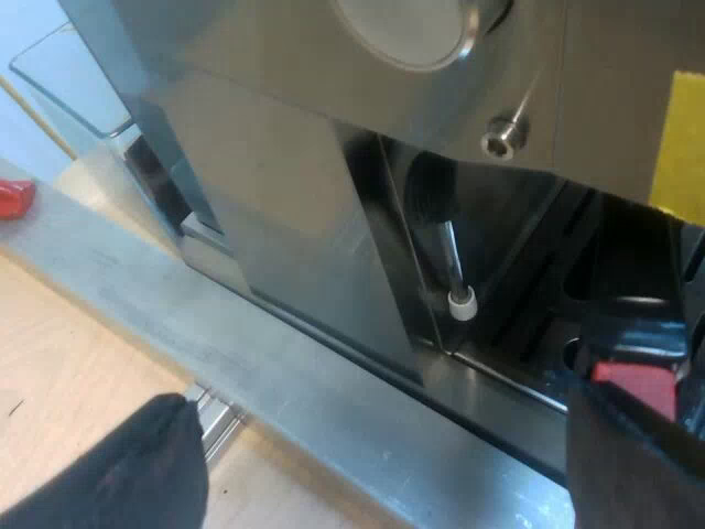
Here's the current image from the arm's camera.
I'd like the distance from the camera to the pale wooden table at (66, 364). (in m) It's 0.446 m away.
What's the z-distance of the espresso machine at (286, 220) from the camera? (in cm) Roughly 28.1 cm from the viewpoint.
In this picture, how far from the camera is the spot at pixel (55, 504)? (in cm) About 8.0 cm.
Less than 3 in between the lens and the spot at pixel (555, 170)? nope
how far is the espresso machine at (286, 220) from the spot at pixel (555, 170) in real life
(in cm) Looks like 14.2 cm.
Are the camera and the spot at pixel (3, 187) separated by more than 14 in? yep
